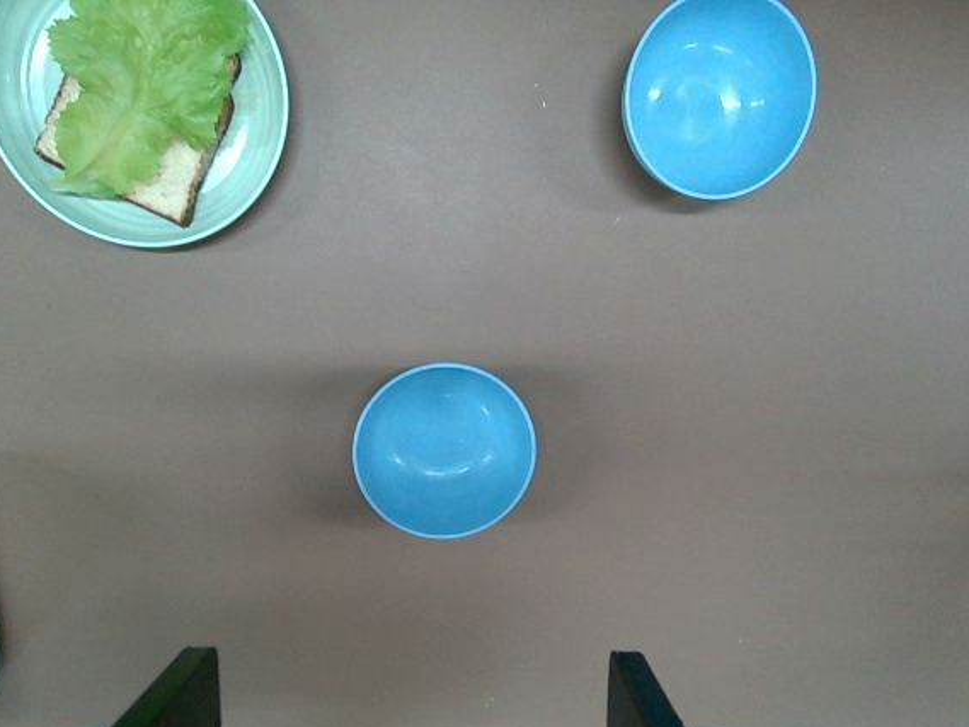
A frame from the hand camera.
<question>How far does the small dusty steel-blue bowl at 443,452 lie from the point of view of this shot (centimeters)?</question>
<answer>53 centimeters</answer>
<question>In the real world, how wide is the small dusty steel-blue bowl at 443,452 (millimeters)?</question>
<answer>136 millimeters</answer>
